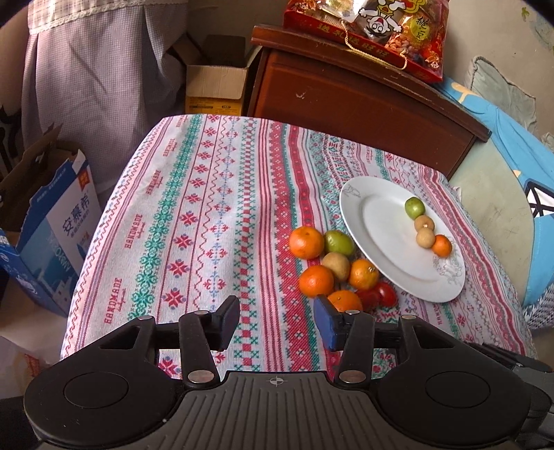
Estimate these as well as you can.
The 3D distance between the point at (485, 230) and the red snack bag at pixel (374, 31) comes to 48 centimeters.
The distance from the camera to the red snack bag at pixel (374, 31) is 40 centimeters.
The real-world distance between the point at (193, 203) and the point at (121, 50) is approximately 35 centimeters.
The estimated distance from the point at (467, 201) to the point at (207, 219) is 51 centimeters.
